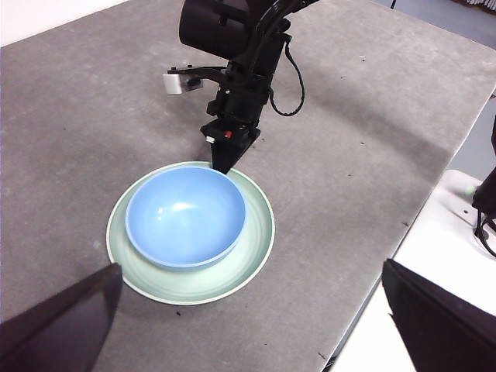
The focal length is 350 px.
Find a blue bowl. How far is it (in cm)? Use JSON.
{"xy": [187, 213], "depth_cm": 44.6}
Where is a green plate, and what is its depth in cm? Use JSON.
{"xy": [198, 286], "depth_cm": 38.3}
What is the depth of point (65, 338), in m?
0.091
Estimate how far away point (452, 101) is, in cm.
68.5
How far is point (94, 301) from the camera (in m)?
0.103
